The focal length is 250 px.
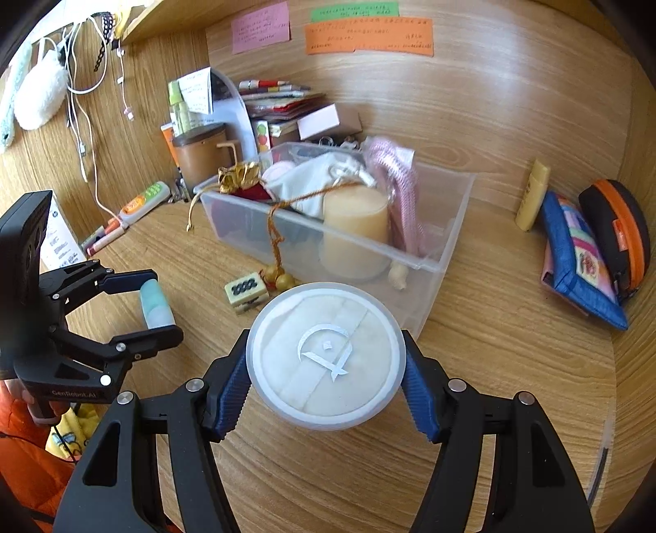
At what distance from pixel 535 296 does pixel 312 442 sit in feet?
0.82

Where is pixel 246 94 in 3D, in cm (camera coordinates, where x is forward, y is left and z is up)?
(34.8, 13.4, 30.9)

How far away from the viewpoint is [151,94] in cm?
31.5

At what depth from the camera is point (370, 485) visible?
0.362ft

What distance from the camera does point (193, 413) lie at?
60mm

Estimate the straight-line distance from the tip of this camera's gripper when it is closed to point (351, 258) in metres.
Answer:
0.06

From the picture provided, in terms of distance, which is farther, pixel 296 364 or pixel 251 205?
pixel 251 205

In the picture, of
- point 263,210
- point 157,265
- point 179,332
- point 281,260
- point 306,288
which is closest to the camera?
point 306,288

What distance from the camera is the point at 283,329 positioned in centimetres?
10.1

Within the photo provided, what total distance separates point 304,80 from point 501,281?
42.3 cm

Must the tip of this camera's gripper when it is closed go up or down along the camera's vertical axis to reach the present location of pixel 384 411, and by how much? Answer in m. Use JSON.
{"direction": "down", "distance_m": 0.055}

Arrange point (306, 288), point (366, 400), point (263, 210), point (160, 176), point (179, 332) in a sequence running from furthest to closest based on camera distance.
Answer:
point (160, 176)
point (263, 210)
point (179, 332)
point (306, 288)
point (366, 400)

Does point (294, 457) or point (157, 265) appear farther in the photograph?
point (157, 265)

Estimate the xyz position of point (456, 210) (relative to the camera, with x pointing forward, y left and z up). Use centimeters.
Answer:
(24.7, -14.7, 6.8)

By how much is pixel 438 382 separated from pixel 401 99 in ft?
1.23

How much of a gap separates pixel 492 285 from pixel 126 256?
46.8 centimetres

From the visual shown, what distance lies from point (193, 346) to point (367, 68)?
42.1 cm

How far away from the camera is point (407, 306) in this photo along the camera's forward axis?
164 millimetres

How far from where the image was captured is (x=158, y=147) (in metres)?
0.39

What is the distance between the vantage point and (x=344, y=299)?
110mm

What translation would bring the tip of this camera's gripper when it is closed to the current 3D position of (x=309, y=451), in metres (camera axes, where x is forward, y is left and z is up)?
(0.000, 0.010, -0.075)

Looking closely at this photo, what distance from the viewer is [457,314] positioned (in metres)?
0.20

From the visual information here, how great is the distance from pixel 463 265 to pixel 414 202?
11.0 cm

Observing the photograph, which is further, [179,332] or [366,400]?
[179,332]

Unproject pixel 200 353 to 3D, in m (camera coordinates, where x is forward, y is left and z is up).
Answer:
(0.184, 0.101, -0.066)

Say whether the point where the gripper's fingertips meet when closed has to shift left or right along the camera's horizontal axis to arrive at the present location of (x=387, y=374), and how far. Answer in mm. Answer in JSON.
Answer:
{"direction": "right", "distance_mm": 23}

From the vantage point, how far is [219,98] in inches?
11.82
